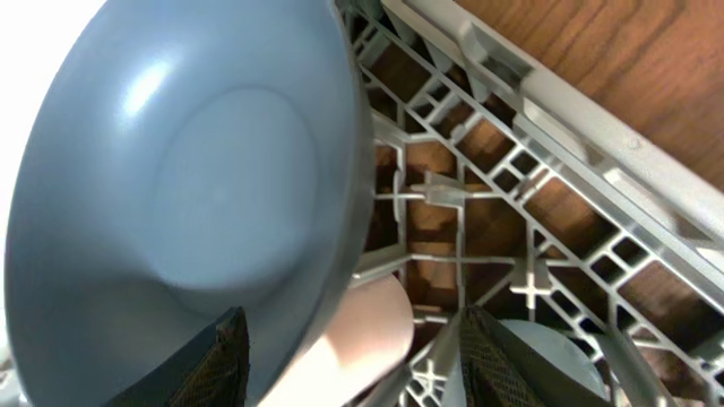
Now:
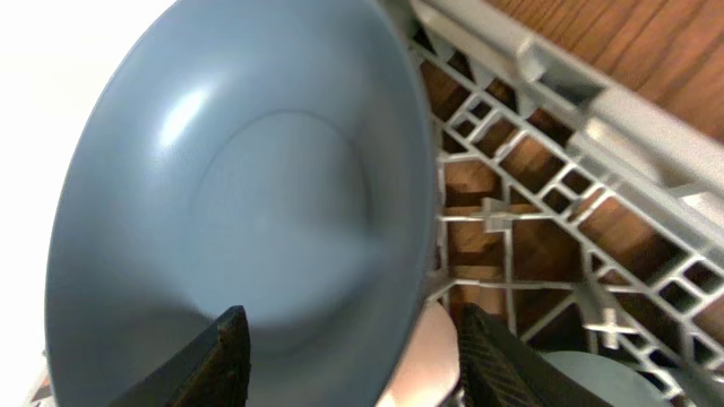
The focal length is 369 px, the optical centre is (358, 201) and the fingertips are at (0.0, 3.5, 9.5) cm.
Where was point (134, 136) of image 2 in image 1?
[95, 108]
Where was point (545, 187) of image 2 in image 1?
[496, 167]
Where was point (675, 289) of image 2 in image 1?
[605, 263]
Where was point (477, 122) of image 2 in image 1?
[436, 104]
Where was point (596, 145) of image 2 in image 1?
[534, 126]
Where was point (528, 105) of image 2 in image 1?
[481, 89]
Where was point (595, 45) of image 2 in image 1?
[549, 33]
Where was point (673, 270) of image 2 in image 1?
[604, 246]
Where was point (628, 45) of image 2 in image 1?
[578, 35]
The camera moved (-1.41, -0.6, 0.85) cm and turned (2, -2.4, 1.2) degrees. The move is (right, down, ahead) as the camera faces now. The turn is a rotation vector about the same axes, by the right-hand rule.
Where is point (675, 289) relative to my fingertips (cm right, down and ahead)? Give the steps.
In image 1: (605, 263)
Lens distortion: small
Without the rotation = (605, 263) rotated by (-2, 2.4, -1.2) degrees = (631, 273)
Disparity in x = 631 - 675 = -44 px
Pixels from centre = 631 - 358 = 273 px
Depth = (focal length × move right - pixels from centre × move ahead) / disparity = (369 × (-1.41) - 273 × 0.85) / (-44) = (-520.29 - 232.05) / (-44) = -752.34 / (-44) = 17.1 cm
Right of the camera ≈ 14.9 cm
Down from the camera ≈ 4.2 cm
From the fingertips = (right, down, depth) - fingertips = (14.9, 4.2, 17.1) - (0.0, 3.5, 9.5) = (14.9, 0.7, 7.6) cm
Would the fingertips close on that exact spot? no
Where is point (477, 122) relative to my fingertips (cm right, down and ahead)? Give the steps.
In image 1: (436, 104)
Lens distortion: small
Without the rotation = (436, 104) rotated by (-2, 2.4, -1.2) degrees = (450, 115)
Disparity in x = 450 - 477 = -27 px
Pixels from centre = 450 - 358 = 92 px
Depth = (focal length × move right - pixels from centre × move ahead) / disparity = (369 × (-1.41) - 92 × 0.85) / (-27) = (-520.29 - 78.2) / (-27) = -598.49 / (-27) = 22.2 cm
Right of the camera = (x - centre x) × depth / focal length = (477 - 358) × 22.2 / 369 = 7.2 cm
Down from the camera = (y - centre y) × depth / focal length = (122 - 201) × 22.2 / 369 = -4.8 cm
From the fingertips = (right, down, depth) - fingertips = (7.2, -4.8, 22.2) - (0.0, 3.5, 9.5) = (7.2, -8.3, 12.7) cm
Would the fingertips close on that exact spot? no
